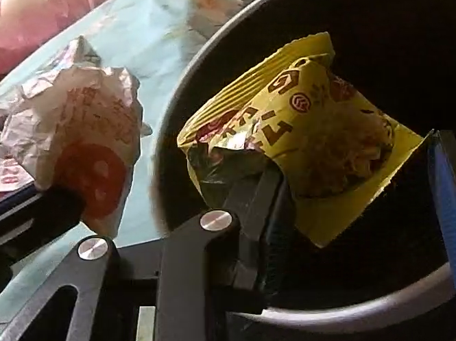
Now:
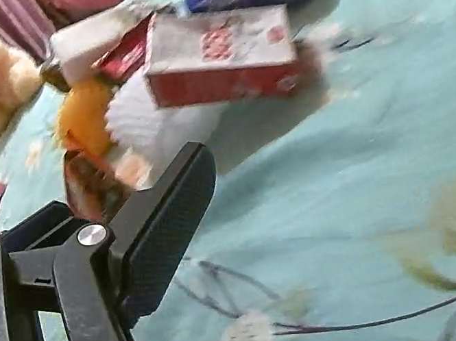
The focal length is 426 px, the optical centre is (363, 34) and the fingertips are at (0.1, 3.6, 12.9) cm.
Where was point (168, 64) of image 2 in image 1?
out of view
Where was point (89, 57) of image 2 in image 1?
out of view
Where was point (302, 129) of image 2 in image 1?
[70, 235]
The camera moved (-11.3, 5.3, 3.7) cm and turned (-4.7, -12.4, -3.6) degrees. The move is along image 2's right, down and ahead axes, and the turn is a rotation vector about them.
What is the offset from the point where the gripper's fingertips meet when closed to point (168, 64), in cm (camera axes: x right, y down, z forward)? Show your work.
Same point in image 1: out of view, so can't triangulate
Depth ≈ 20.2 cm
Right of the camera ≈ -10.0 cm
Down from the camera ≈ 1.5 cm
From the fingertips = (right, down, depth) - fingertips = (-10.0, 1.5, 20.2) - (0.1, 3.6, 12.9) = (-10.1, -2.1, 7.3) cm
Between the fingers? no
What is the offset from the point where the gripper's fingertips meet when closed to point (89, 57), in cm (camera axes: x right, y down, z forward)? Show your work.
Same point in image 1: out of view, so can't triangulate
Depth ≈ 26.8 cm
Right of the camera ≈ -20.3 cm
Down from the camera ≈ 1.8 cm
From the fingertips = (right, down, depth) - fingertips = (-20.3, 1.8, 26.8) - (0.1, 3.6, 12.9) = (-20.4, -1.8, 13.9) cm
Between the fingers? no
